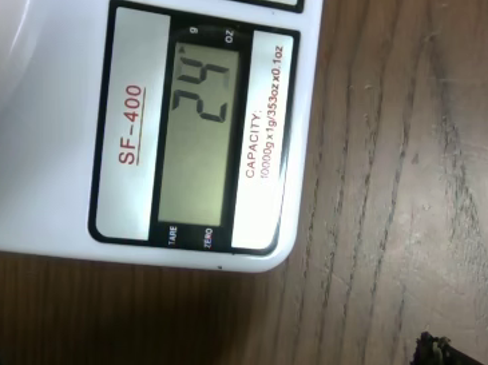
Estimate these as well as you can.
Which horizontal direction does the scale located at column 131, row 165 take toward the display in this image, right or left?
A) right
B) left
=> A) right
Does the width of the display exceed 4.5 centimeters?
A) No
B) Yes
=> A) No
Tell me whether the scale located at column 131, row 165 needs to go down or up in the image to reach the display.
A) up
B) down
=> A) up
